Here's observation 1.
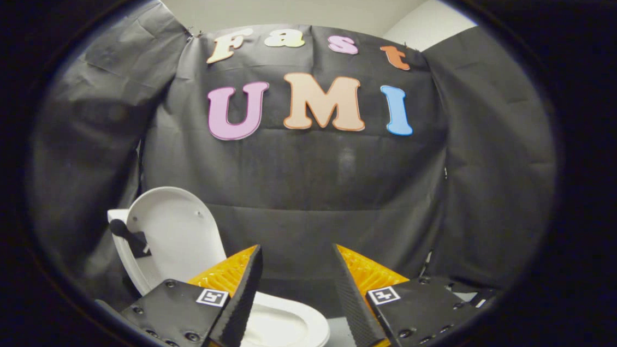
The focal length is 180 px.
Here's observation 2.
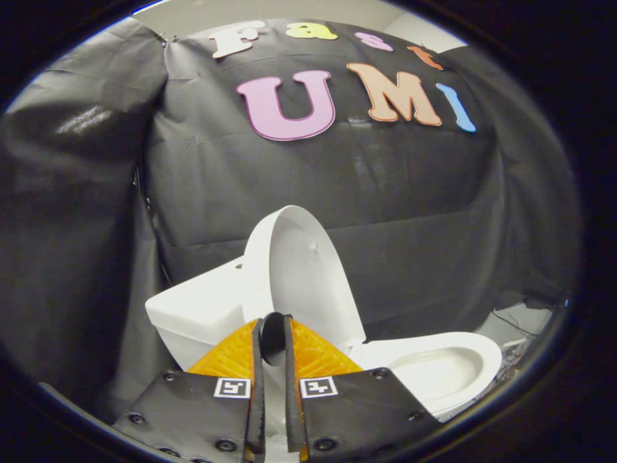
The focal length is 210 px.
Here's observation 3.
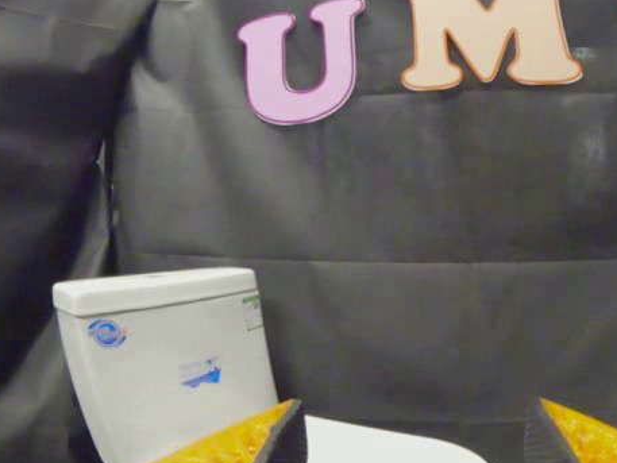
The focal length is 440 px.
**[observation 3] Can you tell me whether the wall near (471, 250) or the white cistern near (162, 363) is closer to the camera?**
white cistern

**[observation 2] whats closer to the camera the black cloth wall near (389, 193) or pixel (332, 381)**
pixel (332, 381)

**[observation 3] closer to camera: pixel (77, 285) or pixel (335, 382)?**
pixel (77, 285)

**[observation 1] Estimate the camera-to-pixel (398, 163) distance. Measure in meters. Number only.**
0.727

